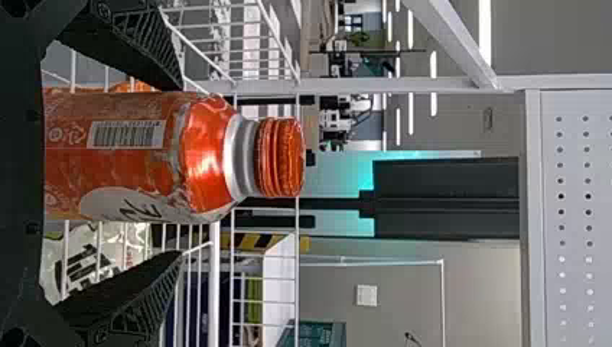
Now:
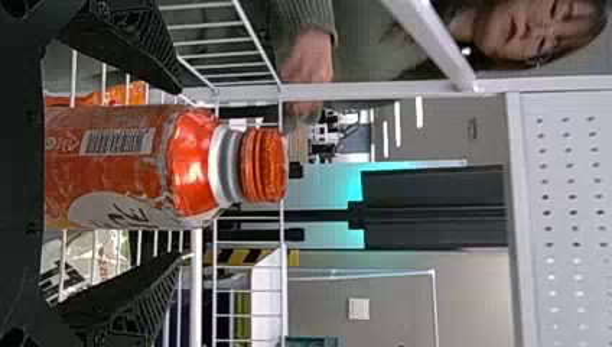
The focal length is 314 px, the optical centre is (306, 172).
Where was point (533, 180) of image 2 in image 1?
[549, 179]
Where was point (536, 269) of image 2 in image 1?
[547, 268]
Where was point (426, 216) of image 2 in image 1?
[437, 206]
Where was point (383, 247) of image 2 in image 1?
[393, 236]
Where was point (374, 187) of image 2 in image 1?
[386, 176]
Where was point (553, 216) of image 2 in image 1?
[567, 215]
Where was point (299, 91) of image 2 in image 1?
[316, 85]
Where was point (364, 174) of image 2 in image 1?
[376, 163]
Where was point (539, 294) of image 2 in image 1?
[548, 291]
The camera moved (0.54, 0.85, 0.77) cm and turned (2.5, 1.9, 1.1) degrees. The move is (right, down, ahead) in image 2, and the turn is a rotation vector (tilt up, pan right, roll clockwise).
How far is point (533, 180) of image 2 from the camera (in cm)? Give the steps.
Match in image 1: (549, 179)
Lens distortion: small
Without the rotation = (549, 179) rotated by (-2.5, -1.9, -1.1) degrees = (533, 188)
Disparity in y = 188 - 180 = 8 px, too small to triangulate
Depth by eye: about 31.8 cm
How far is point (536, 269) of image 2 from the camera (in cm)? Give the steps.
Match in image 1: (547, 268)
Lens distortion: small
Without the rotation = (547, 268) rotated by (-2.5, -1.9, -1.1) degrees = (536, 276)
Disparity in y = 276 - 269 = 7 px, too small to triangulate
Depth by eye: about 31.1 cm
